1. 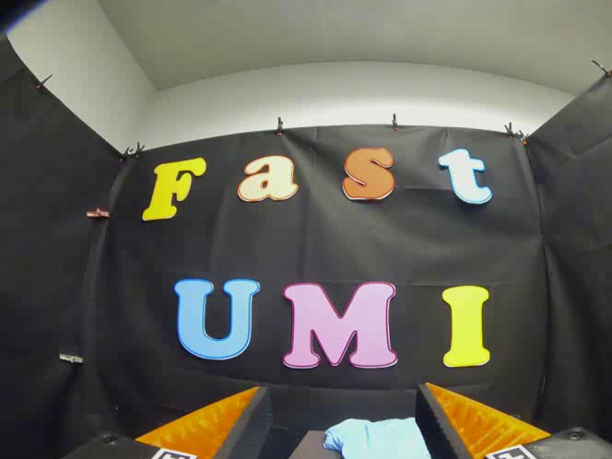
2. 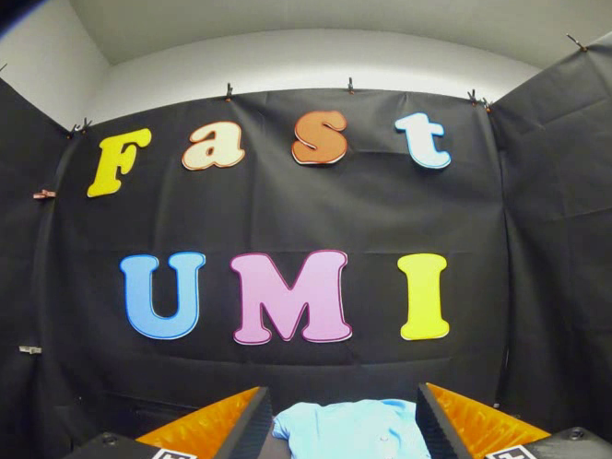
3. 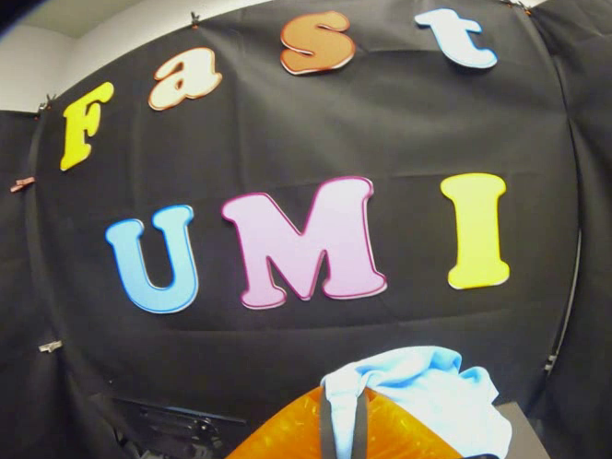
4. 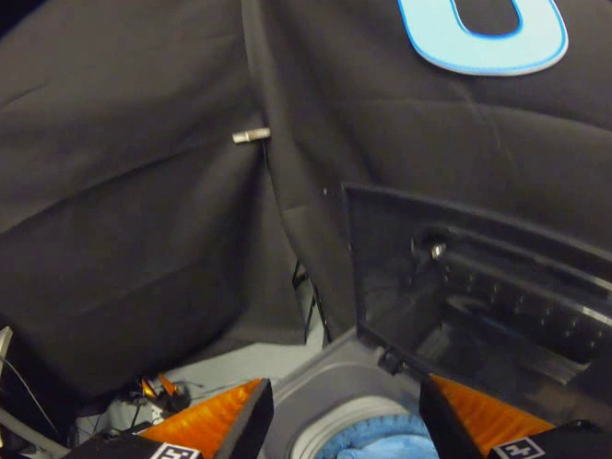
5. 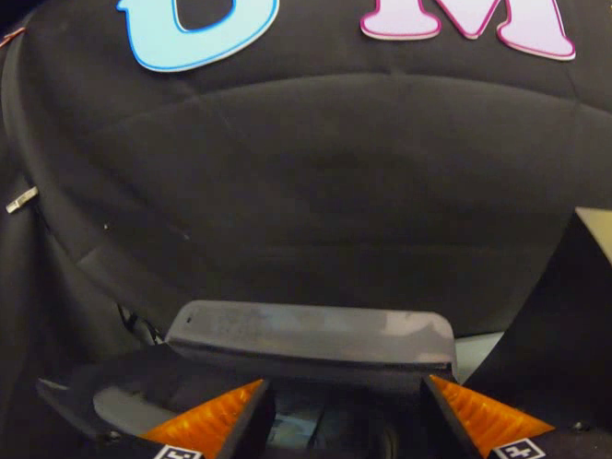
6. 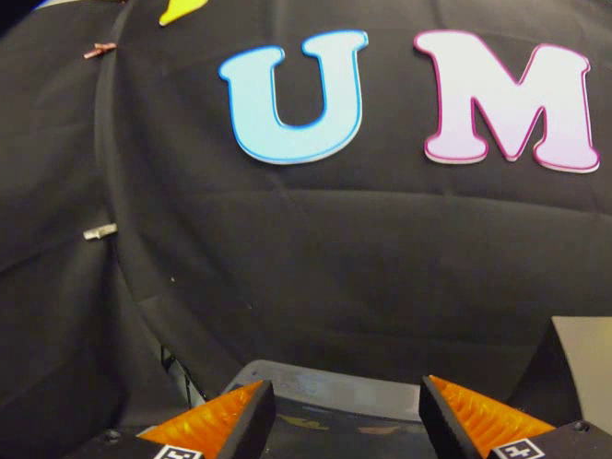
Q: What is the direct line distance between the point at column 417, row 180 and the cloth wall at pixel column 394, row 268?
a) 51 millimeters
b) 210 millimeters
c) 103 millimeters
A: b
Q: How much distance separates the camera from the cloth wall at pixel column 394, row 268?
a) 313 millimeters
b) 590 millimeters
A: b
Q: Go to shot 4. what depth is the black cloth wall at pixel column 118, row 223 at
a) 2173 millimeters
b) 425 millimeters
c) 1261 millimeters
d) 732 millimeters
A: d
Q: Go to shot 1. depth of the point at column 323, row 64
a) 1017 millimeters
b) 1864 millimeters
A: b
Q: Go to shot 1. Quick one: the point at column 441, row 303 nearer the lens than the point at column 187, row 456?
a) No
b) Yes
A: a
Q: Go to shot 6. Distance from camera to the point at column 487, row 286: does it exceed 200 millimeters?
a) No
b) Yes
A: b
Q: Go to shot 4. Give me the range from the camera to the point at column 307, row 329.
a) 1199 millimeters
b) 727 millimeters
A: a
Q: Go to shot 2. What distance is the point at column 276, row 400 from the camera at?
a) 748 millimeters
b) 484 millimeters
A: a
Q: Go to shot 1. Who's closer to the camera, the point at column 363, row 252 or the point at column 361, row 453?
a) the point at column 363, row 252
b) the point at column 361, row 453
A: b
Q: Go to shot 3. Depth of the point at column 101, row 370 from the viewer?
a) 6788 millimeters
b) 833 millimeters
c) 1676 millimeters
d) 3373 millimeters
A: b
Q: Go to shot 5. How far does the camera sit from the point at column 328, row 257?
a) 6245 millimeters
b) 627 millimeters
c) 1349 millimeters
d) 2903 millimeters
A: b
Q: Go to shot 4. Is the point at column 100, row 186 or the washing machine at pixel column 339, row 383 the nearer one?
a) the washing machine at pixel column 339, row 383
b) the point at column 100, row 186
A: a
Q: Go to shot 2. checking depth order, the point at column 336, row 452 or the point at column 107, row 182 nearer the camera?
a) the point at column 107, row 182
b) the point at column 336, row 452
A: b
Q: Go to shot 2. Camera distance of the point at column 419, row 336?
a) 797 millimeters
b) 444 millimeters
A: a
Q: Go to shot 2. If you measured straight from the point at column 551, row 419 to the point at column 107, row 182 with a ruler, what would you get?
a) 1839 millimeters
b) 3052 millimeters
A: a
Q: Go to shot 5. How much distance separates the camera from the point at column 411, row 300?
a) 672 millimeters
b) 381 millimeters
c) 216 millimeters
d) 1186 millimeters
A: a
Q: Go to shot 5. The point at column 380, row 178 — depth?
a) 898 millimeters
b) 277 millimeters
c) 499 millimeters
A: c
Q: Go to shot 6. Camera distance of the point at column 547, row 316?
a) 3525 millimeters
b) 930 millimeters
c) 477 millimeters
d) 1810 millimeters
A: c
